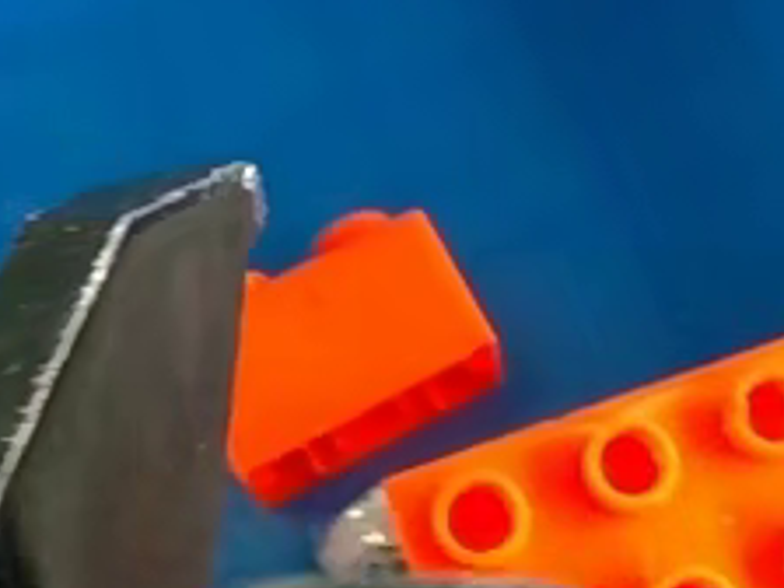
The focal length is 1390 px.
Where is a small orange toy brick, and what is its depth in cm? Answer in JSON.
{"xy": [369, 341], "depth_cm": 13.8}
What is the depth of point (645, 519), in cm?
12.3
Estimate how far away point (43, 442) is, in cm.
6.2
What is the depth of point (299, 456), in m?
0.134
